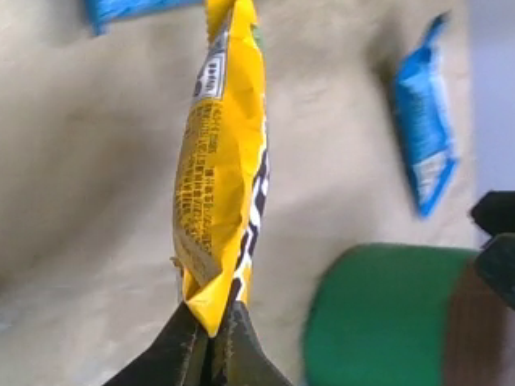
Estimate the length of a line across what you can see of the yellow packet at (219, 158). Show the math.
Physical span ~ 2.0 cm
Endpoints: (182, 152), (267, 167)
Span in the image = sqrt((267 - 182)**2 + (167 - 152)**2) = 86 px
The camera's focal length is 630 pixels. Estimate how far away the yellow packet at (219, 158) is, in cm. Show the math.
Distance from the camera = focal length * physical span / span in the image = 630 * 2.0 / 86 = 14.7 cm
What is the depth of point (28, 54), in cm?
19.3
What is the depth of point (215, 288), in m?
0.120
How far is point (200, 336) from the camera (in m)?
0.115
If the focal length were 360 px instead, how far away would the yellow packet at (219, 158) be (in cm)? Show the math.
Distance from the camera = focal length * physical span / span in the image = 360 * 2.0 / 86 = 8.4 cm
